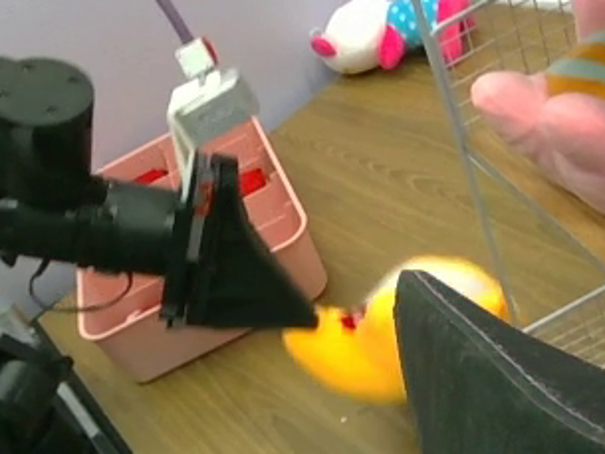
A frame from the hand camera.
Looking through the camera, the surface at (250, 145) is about 886 millimeters away.
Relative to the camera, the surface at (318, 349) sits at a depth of 516 millimeters.
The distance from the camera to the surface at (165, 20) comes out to 926 millimeters.
